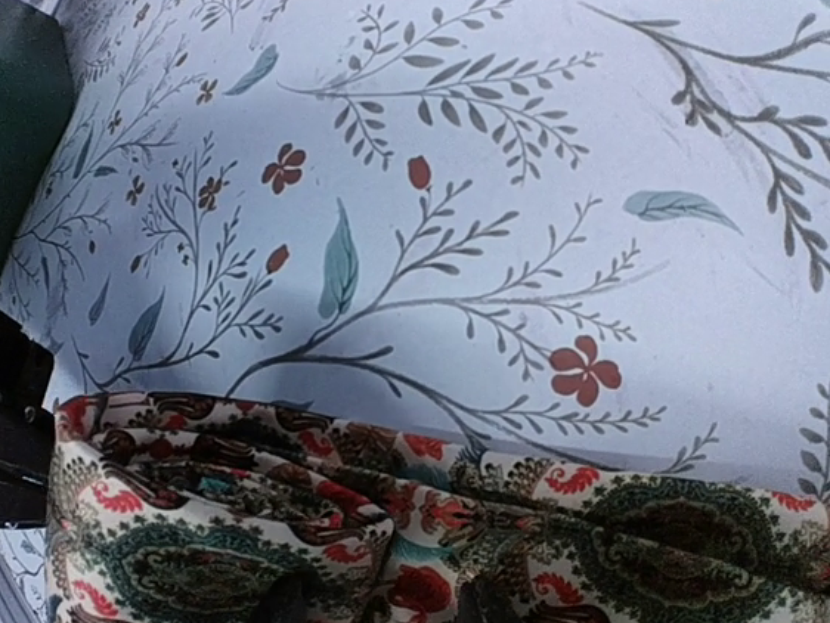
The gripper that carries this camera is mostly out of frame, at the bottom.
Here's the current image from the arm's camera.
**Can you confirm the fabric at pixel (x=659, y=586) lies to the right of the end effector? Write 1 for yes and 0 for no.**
1

